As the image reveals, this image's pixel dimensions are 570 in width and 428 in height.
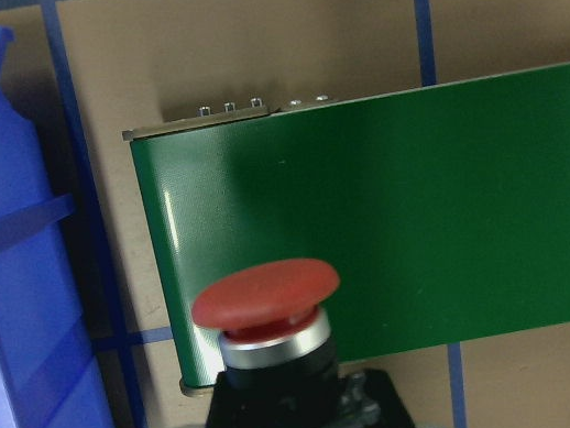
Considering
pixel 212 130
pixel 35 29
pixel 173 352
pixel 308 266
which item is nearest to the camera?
pixel 308 266

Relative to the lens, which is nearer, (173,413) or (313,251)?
(313,251)

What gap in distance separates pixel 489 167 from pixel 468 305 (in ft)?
0.272

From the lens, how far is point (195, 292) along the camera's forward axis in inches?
11.89

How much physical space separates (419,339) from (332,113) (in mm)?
145

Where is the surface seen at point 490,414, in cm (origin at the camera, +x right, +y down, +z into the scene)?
(16.0, 15.7, 40.3)

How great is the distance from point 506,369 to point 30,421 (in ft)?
1.083

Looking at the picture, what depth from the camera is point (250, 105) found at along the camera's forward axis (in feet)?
1.129

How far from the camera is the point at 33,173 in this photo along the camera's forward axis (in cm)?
32.3

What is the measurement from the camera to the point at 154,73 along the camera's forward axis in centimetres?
33.7

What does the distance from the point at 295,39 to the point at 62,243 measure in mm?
208

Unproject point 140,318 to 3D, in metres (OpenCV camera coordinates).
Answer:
(-0.106, 0.076, 0.374)

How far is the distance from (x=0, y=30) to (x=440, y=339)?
1.017 feet

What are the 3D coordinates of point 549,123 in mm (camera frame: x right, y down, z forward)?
(150, -51, 294)

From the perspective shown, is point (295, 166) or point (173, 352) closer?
point (295, 166)

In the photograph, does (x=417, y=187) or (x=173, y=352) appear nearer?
(x=417, y=187)

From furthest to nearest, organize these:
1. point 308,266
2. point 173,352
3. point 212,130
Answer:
point 173,352, point 212,130, point 308,266

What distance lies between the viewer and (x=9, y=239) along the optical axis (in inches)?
10.35

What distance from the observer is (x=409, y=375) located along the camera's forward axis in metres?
0.393

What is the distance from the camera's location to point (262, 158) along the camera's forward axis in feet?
0.945

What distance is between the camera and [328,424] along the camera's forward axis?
5.14 inches

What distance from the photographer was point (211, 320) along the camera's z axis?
5.73 inches

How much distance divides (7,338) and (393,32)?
290mm
